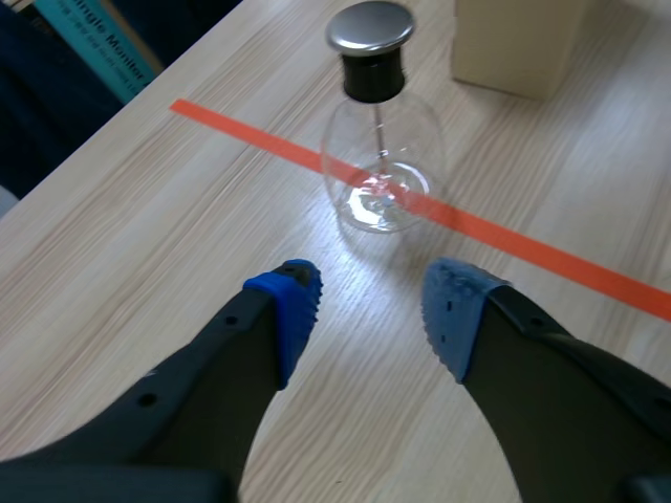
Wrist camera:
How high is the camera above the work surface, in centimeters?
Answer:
28.8
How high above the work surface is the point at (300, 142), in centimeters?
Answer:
0.0
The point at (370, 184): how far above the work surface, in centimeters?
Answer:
5.9
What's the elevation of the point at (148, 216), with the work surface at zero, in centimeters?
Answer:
0.0
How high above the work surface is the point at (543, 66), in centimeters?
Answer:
3.4
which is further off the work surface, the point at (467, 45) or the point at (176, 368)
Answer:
point at (176, 368)
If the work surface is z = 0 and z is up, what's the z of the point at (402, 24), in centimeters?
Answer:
15.5
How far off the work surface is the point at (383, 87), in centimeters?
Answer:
12.3
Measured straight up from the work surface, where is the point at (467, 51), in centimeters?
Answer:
3.5
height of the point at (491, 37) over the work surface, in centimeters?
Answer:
5.1
